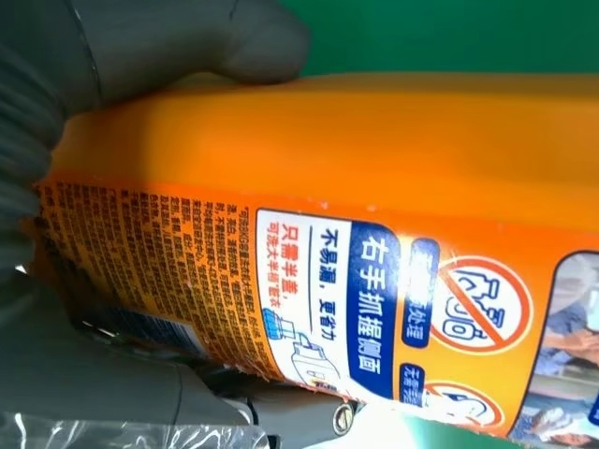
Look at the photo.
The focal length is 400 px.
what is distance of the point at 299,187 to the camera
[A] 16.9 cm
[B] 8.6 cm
[B] 8.6 cm
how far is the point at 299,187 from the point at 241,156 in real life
1.5 cm.
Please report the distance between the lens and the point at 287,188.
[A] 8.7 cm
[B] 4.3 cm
[A] 8.7 cm
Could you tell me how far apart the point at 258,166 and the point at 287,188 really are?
0.8 cm.
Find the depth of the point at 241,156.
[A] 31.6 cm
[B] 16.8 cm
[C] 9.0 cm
[C] 9.0 cm
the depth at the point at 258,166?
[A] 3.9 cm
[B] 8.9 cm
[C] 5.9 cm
[B] 8.9 cm
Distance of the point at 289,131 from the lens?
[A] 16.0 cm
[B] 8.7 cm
[B] 8.7 cm
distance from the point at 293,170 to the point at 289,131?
0.9 cm.
